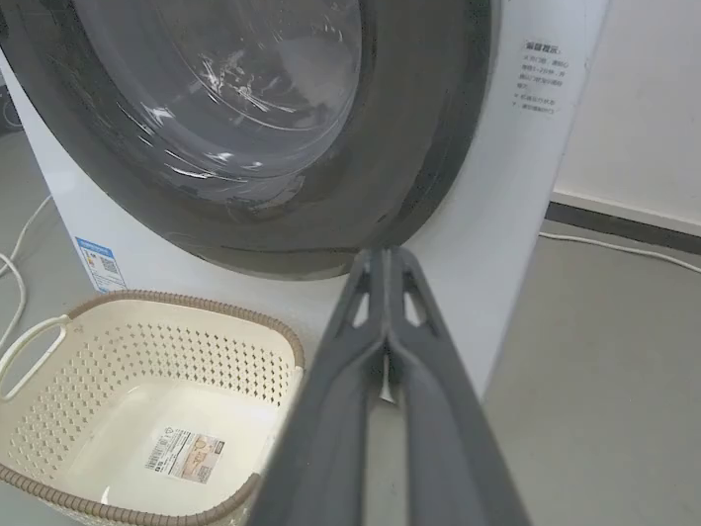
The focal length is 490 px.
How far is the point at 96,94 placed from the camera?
0.49 m

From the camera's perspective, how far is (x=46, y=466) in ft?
1.86

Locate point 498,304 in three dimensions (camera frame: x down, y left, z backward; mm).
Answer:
(39, -140, -452)

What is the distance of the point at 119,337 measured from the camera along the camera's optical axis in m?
0.64

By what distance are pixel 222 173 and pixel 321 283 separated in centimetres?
15.8

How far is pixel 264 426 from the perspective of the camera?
636mm

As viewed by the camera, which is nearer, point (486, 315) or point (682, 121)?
point (486, 315)

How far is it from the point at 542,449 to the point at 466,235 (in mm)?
361

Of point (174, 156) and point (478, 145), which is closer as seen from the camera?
point (478, 145)

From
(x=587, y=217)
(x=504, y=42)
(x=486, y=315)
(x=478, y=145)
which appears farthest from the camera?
(x=587, y=217)

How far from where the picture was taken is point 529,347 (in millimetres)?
741

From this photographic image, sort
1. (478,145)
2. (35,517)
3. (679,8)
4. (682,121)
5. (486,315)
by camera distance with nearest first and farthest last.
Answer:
(478,145) → (486,315) → (35,517) → (679,8) → (682,121)

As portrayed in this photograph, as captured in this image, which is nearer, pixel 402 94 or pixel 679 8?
pixel 402 94

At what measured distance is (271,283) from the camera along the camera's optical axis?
58.0cm

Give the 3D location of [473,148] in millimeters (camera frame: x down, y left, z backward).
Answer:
(-88, -95, -366)

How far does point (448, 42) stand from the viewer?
0.918ft

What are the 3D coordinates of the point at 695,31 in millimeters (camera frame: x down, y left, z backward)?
(-347, -516, -666)

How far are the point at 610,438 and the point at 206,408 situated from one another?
0.53m

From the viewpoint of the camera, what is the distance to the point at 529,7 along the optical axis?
0.29 meters

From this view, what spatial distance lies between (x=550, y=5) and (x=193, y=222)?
1.231 ft

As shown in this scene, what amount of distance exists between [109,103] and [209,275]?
23.0 cm

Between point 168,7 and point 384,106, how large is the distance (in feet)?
0.88

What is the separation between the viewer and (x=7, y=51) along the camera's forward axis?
47.4 centimetres
